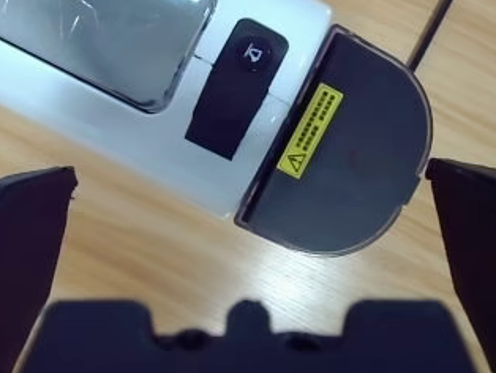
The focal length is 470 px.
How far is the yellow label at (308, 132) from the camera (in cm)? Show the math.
Physical size ≈ 4.5 cm
Edge pixels: (288, 173), (332, 87)
Apparent size = √((332 - 288)² + (173 - 87)²) = 97 px
Depth = focal length · physical size / apparent size = 470 · 4.5 / 97 = 21.8 cm
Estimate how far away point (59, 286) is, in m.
0.392
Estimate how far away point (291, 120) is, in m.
0.220
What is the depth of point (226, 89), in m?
0.167
